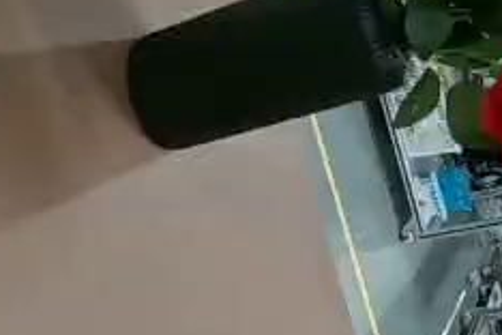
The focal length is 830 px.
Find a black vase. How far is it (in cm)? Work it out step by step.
Location: (305, 48)
Edges: (135, 113), (382, 20)
Size in the image = √((382 - 135)² + (113 - 20)²) = 264 px
Physical size ≈ 19.3 cm
Depth = focal length · physical size / size in the image = 830 · 19.3 / 264 = 60.7 cm
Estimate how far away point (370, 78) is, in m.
0.55
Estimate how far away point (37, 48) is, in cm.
54.9
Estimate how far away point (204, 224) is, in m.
0.69
